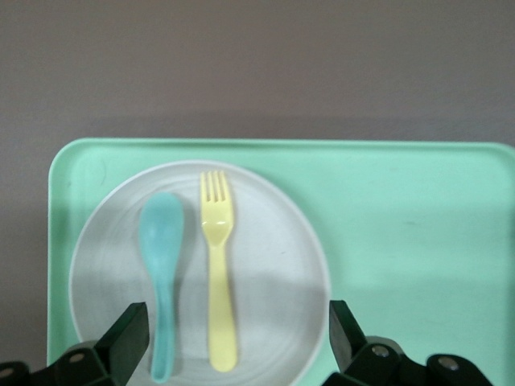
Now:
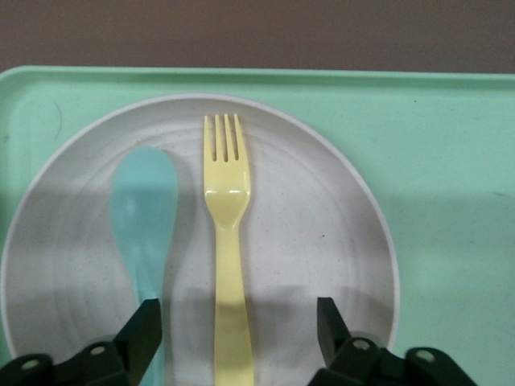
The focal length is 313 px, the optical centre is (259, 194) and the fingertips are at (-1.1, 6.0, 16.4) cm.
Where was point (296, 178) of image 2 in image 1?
[264, 212]
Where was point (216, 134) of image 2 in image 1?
[208, 184]
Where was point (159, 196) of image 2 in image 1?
[171, 225]
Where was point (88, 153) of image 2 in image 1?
[125, 196]
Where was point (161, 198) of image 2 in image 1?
[172, 226]
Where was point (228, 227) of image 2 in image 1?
[218, 246]
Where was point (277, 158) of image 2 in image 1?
[251, 199]
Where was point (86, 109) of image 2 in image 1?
[122, 165]
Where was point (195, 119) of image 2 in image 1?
[195, 173]
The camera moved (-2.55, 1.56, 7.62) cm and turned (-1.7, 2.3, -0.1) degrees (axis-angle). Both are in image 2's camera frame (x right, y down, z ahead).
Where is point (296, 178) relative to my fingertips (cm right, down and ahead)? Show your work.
Same point in image 1: (264, 212)
Lens distortion: small
Corrected for the turn = (264, 212) rotated by (1.7, -2.3, 0.1) degrees = (251, 203)
Disparity in x = 251 - 296 = -45 px
Pixels from centre = 251 - 259 = -8 px
Depth = (focal length * move right - pixels from centre * move ahead) / disparity = (313 * (-2.55) - (-8) * 7.62) / (-45) = (-798.15 - (-60.96)) / (-45) = -737.19 / (-45) = 16.4 cm
Right of the camera = (x - centre x) * depth / focal length = (296 - 259) * 16.4 / 313 = 1.9 cm
Down from the camera = (y - centre y) * depth / focal length = (178 - 194) * 16.4 / 313 = -0.8 cm
Offset = (right, down, depth) - fingertips = (1.9, -0.8, 16.4) - (-1.1, 6.0, 16.4) = (3.0, -6.8, 0.0) cm
If I closed now, would that point be between the fingertips? no
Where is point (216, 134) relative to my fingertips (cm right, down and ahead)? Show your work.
Same point in image 1: (208, 184)
Lens distortion: small
Corrected for the turn = (208, 184) rotated by (1.7, -2.3, 0.1) degrees = (195, 174)
Disparity in y = 174 - 134 = 40 px
Pixels from centre = 174 - 194 = -20 px
Depth = (focal length * move down - pixels from centre * move ahead) / disparity = (313 * 1.56 - (-20) * 7.62) / 40 = (488.28 - (-152.4)) / 40 = 640.68 / 40 = 16.0 cm
Right of the camera = (x - centre x) * depth / focal length = (216 - 259) * 16.0 / 313 = -2.2 cm
Down from the camera = (y - centre y) * depth / focal length = (134 - 194) * 16.0 / 313 = -3.1 cm
Offset = (right, down, depth) - fingertips = (-2.2, -3.1, 16.0) - (-1.1, 6.0, 16.4) = (-1.1, -9.1, -0.4) cm
If I closed now, would that point be between the fingertips? no
